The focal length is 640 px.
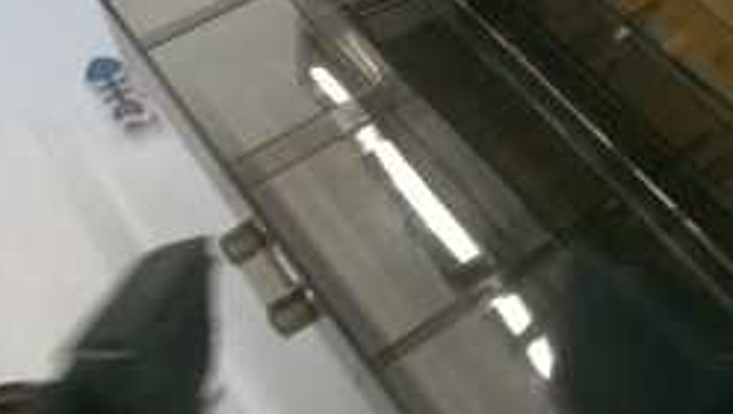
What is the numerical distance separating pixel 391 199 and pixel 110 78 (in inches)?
5.83

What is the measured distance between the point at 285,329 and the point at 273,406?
0.079 metres

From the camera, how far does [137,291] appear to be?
8.2 centimetres

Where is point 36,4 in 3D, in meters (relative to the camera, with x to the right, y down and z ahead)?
(-0.172, -0.105, 0.330)

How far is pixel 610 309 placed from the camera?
3.39 inches

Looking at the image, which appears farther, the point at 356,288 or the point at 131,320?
the point at 356,288

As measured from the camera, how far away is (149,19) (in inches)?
8.65

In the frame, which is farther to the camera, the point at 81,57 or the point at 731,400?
the point at 81,57

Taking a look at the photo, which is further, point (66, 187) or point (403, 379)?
point (66, 187)

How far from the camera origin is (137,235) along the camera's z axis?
26.4 cm

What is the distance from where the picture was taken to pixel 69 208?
0.877 feet

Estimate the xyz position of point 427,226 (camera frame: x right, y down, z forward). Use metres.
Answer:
(0.025, 0.008, 0.273)

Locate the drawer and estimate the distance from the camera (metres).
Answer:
(394, 297), 0.261 metres

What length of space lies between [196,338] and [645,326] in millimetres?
57

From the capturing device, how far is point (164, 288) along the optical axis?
82 millimetres

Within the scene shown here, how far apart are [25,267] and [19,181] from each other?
43mm

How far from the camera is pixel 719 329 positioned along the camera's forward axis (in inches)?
2.98

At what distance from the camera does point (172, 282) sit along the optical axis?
0.084 metres
